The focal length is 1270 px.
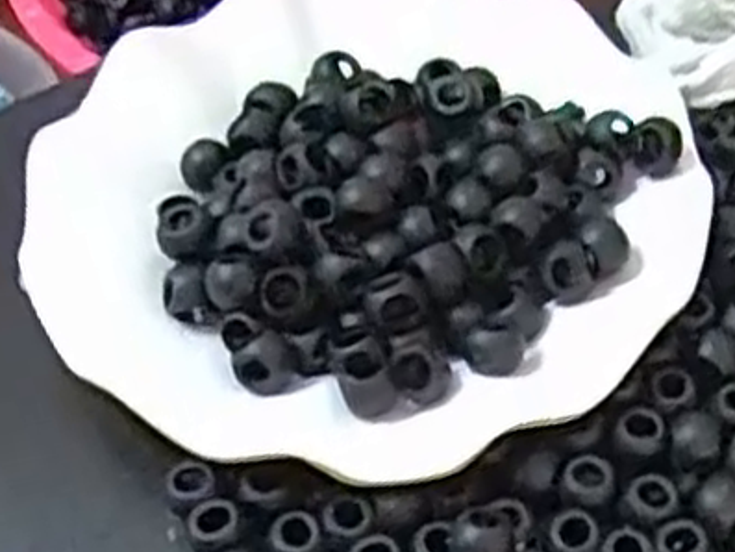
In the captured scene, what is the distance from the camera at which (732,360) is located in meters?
0.321

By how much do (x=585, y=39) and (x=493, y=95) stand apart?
0.037 meters

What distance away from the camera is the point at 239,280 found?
329 millimetres

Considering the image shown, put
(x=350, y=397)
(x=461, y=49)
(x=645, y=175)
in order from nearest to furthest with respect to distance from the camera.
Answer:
1. (x=350, y=397)
2. (x=645, y=175)
3. (x=461, y=49)

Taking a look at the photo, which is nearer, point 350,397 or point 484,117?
point 350,397

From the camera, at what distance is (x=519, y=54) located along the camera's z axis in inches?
15.22

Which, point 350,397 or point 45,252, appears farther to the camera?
point 45,252

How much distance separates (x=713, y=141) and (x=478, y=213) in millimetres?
84

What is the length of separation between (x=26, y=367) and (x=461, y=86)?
0.184 meters

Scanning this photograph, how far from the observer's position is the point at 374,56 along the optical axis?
1.271 ft

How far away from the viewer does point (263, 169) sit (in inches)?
13.83

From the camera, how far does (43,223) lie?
1.157 feet

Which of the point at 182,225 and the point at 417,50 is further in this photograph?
the point at 417,50

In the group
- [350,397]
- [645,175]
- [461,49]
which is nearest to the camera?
[350,397]

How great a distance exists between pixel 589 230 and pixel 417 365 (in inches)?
2.47

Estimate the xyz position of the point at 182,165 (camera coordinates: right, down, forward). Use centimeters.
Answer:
(-5.3, -3.1, 37.9)

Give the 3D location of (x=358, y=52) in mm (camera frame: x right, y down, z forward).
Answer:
(-2, -66, 387)

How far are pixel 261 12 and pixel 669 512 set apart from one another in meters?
0.197

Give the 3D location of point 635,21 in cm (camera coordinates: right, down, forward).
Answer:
(8.7, -8.2, 41.3)

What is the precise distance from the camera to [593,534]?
28.9 centimetres

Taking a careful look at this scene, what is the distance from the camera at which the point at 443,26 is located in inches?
15.38

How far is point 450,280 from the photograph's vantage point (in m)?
0.325
